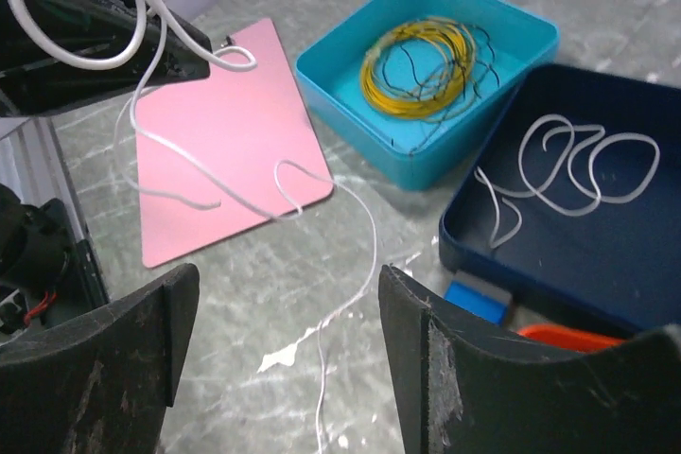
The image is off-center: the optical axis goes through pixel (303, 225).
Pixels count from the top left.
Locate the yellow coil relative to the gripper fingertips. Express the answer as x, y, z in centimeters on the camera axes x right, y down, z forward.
(11.2, -14.0, 26.3)
